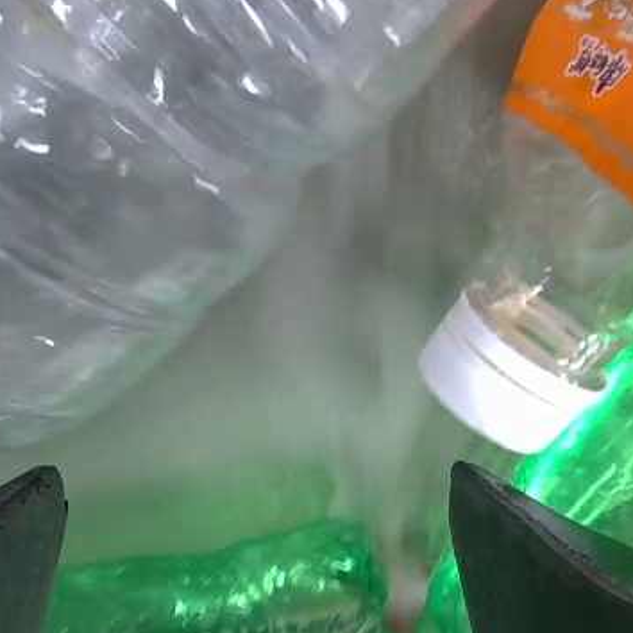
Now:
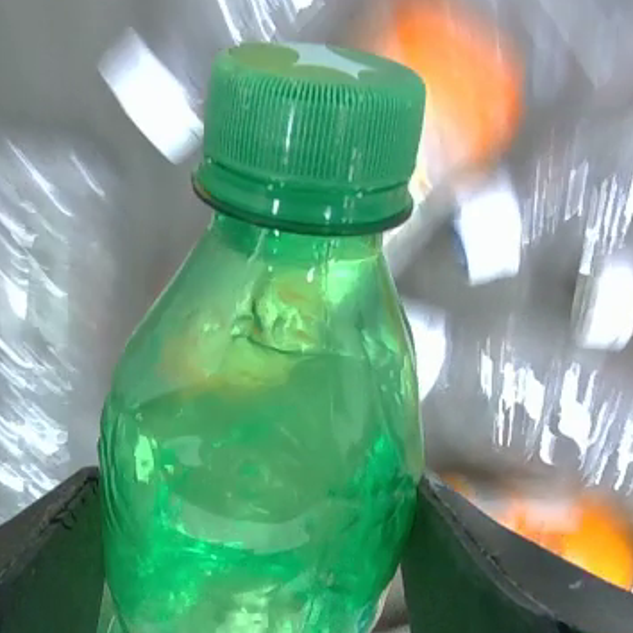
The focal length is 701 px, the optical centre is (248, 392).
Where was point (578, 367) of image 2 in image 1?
out of view
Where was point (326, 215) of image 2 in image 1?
moved
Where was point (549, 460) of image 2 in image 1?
out of view
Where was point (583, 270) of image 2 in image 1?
out of view
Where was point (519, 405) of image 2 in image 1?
out of view
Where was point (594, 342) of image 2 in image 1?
out of view
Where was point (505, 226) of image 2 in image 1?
out of view
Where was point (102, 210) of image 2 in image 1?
out of view
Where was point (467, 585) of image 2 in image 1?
on the gripper
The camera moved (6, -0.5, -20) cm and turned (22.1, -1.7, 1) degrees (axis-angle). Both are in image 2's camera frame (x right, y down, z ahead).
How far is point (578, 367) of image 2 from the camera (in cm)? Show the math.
Match in image 1: out of view, so can't triangulate
Estimated depth ≈ 29.9 cm
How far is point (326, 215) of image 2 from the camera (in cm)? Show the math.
Match in image 1: it moved, so can't triangulate
Estimated depth ≈ 9.3 cm
